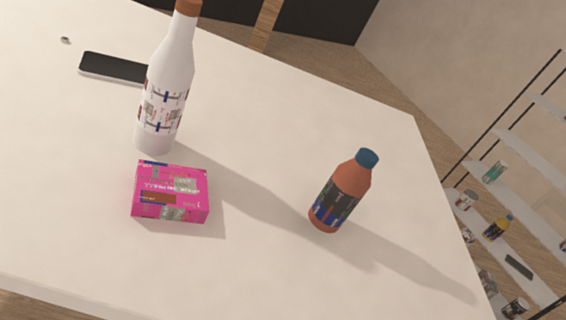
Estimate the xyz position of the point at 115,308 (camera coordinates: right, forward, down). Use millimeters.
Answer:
(-169, 388, 150)

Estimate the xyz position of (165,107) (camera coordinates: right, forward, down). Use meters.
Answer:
(-0.158, 0.514, -0.070)

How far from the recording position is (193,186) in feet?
1.691

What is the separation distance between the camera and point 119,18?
2.741 feet

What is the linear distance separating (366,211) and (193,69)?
37.4cm

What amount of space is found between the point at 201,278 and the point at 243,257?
6.4 cm

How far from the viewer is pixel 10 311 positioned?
3.835ft

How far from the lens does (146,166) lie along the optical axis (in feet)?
1.664

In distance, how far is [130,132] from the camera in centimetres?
58.1

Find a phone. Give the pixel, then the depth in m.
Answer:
(113, 69), 0.671 m

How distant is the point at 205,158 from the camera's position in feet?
1.990

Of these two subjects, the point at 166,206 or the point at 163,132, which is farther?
the point at 163,132

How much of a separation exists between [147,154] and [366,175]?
315 millimetres

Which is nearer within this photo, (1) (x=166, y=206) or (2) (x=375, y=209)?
(1) (x=166, y=206)

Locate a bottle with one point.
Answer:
[343,191]

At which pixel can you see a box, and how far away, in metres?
(170, 193), 0.490 metres

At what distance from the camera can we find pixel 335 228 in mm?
589

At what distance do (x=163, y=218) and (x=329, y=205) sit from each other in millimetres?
231

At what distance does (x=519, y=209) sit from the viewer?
6.532 ft
